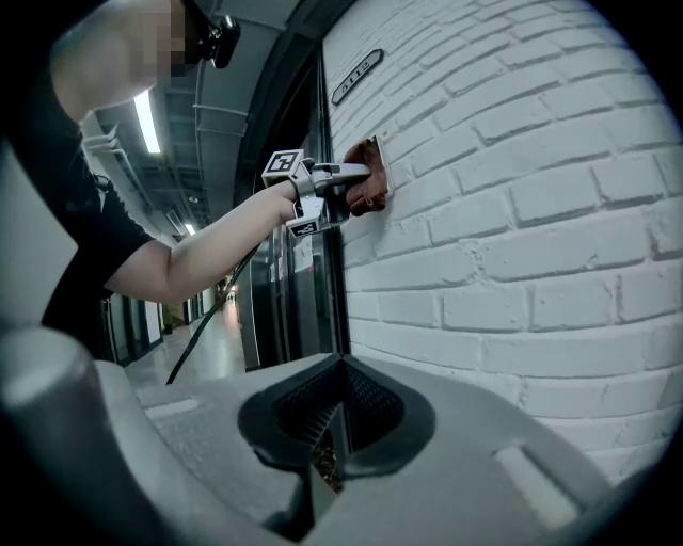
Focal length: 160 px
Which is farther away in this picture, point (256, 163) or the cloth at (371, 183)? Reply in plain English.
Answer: It's point (256, 163).
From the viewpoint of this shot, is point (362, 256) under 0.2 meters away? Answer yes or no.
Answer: no
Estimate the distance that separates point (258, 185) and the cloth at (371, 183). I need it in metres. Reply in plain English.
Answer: Around 2.373 meters, point to point.
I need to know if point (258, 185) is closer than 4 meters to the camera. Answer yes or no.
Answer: yes
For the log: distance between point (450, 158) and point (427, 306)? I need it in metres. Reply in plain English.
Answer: Close to 0.243 meters.
